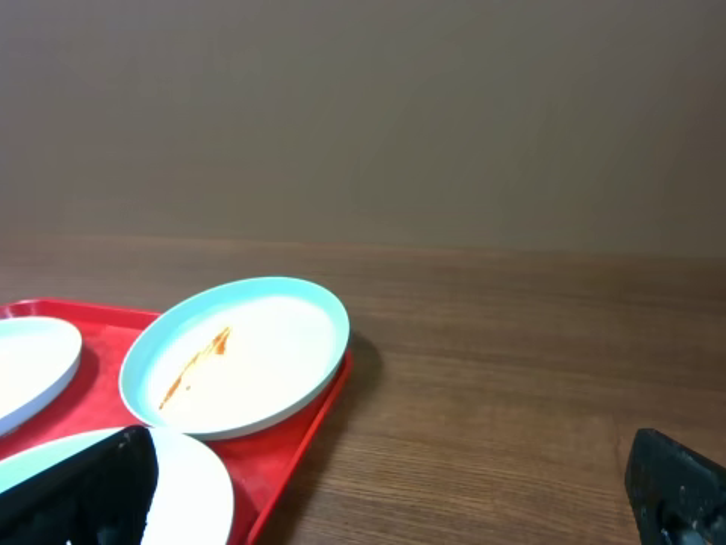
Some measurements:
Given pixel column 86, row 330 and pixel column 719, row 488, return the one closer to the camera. pixel column 719, row 488
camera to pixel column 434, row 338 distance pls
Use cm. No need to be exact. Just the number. 44
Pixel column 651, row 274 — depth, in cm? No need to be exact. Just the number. 51
